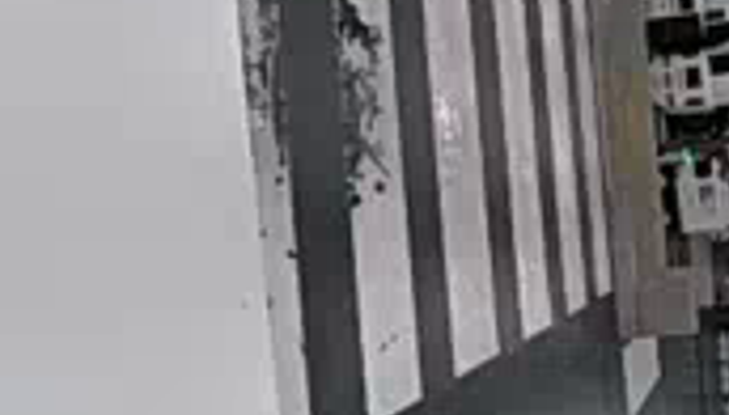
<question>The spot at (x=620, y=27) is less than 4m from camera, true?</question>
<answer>No.</answer>
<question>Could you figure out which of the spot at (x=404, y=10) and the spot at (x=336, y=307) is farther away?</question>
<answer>The spot at (x=404, y=10).</answer>
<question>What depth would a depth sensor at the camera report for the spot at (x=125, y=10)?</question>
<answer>Roughly 0.59m.</answer>
